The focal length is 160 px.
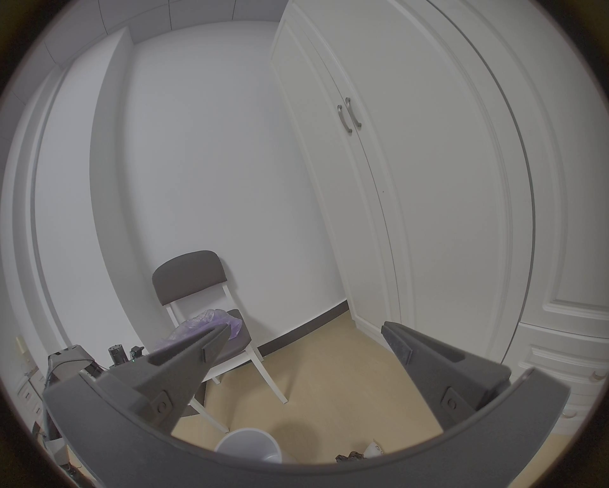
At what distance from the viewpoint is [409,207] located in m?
0.392

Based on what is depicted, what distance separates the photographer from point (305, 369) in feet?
2.569

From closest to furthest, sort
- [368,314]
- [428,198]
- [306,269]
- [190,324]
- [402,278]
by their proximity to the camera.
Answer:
[428,198] < [402,278] < [190,324] < [368,314] < [306,269]

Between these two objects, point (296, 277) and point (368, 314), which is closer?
point (368, 314)

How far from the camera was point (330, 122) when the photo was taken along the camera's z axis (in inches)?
20.29

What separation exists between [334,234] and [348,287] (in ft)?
0.998

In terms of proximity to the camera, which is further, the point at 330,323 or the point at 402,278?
the point at 330,323

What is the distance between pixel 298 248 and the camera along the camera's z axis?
3.369 feet

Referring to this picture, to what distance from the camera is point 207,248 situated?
0.830 m

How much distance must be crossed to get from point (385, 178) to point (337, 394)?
89.0 cm

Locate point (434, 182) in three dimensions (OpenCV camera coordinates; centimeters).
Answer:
(30.5, -14.4, 30.5)

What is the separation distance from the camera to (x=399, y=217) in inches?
17.13

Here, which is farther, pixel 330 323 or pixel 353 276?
pixel 330 323

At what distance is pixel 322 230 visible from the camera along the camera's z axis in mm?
1084

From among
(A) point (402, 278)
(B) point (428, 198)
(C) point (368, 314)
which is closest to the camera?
(B) point (428, 198)

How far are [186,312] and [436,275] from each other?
116.5 cm

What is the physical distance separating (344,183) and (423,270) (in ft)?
1.339

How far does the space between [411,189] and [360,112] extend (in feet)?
0.897

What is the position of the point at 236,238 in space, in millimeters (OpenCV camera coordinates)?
(-377, -35, 888)

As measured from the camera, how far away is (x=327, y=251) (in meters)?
1.106

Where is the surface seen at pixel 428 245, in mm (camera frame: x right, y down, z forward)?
(336, 1, 376)

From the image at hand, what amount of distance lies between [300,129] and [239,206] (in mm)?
525

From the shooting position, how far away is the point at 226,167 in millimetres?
843
